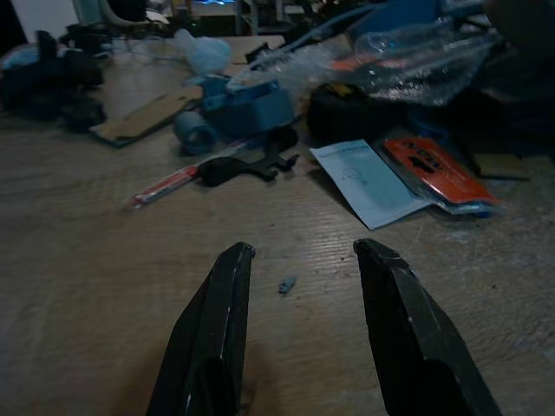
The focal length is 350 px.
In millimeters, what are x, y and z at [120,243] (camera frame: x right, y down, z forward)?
(-98, 23, 217)

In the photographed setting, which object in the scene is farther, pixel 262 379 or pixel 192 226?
pixel 192 226

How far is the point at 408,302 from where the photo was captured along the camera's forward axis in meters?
0.076

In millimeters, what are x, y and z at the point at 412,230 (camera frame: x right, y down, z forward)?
(84, 15, 226)

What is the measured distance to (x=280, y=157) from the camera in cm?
29.2

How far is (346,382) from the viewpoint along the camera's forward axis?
0.492 feet

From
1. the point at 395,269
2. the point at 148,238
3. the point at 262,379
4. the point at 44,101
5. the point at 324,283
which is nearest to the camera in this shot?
the point at 395,269

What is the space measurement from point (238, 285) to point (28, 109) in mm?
408

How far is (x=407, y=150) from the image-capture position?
29.3cm

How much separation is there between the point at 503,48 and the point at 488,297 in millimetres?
231

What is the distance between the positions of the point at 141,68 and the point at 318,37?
0.852ft

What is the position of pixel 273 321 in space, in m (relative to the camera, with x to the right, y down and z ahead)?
(-0.003, 0.056, 0.173)

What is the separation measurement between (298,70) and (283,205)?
0.157 metres

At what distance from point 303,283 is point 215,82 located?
0.236 metres

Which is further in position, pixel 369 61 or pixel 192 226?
pixel 369 61

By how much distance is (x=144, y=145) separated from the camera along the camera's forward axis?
321mm

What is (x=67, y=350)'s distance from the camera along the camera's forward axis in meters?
0.162

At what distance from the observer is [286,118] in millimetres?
317

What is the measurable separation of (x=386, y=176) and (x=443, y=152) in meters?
0.065

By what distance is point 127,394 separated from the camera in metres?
0.147

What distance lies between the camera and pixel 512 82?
28.2cm

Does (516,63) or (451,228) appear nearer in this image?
(451,228)

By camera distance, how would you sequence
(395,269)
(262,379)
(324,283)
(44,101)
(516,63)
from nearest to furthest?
(395,269), (262,379), (324,283), (516,63), (44,101)
